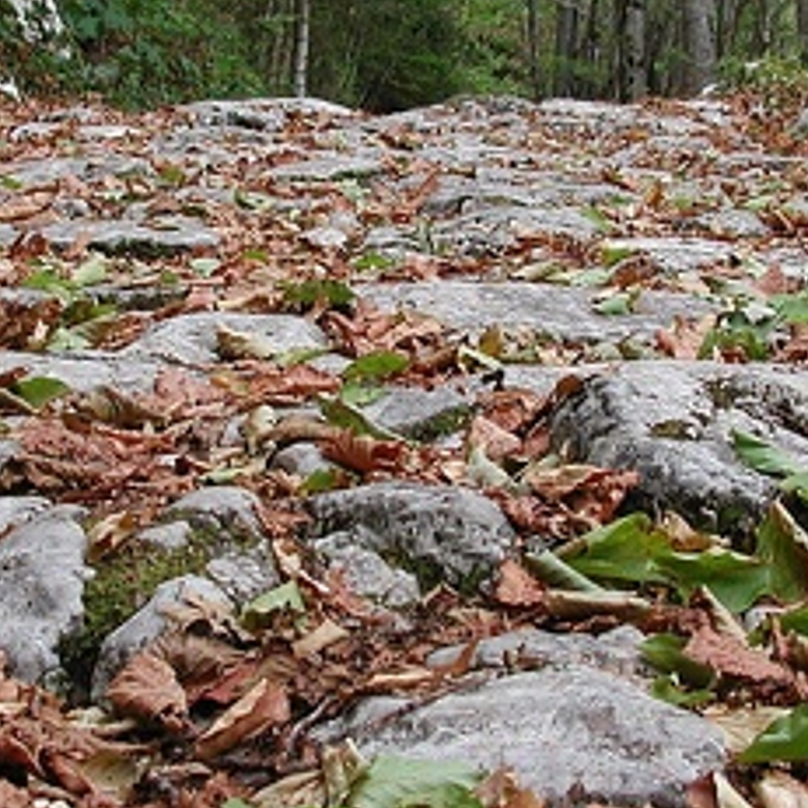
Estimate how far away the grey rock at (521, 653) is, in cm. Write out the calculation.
Edges: (430, 653), (641, 653)
True size ≈ 28.4 cm
Size in pixels = 641 − 430 = 211 px
Focal length ≈ 1500 px
Distance = focal length × true size / size in pixels = 1500 × 28.4 / 211 = 201.9 cm
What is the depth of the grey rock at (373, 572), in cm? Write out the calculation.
Edges: (311, 541), (414, 606)
True size ≈ 18.6 cm
Size in pixels = √((414 − 311)² + (606 − 541)²) = 122 px
Distance = focal length × true size / size in pixels = 1500 × 18.6 / 122 = 228.7 cm
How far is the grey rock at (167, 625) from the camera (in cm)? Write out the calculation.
Edges: (90, 685), (234, 604)
True size ≈ 22.7 cm
Size in pixels = √((234 − 90)² + (685 − 604)²) = 165 px
Distance = focal length × true size / size in pixels = 1500 × 22.7 / 165 = 206.4 cm
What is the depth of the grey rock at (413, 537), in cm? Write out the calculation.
Edges: (310, 526), (514, 544)
True size ≈ 32.4 cm
Size in pixels = √((514 − 310)² + (544 − 526)²) = 205 px
Distance = focal length × true size / size in pixels = 1500 × 32.4 / 205 = 237.1 cm
